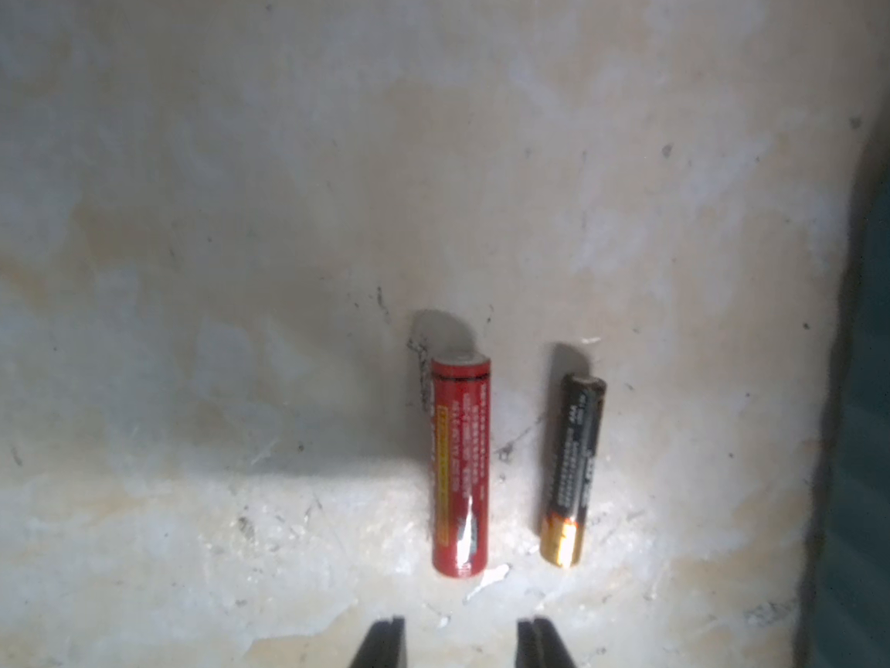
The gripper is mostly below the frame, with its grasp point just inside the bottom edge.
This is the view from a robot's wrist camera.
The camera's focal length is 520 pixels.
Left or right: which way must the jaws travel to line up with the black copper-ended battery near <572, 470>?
Should be right.
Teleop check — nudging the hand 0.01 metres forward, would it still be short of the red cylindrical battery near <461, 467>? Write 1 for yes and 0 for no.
1
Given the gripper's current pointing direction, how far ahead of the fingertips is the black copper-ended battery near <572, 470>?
It's 3.3 centimetres.
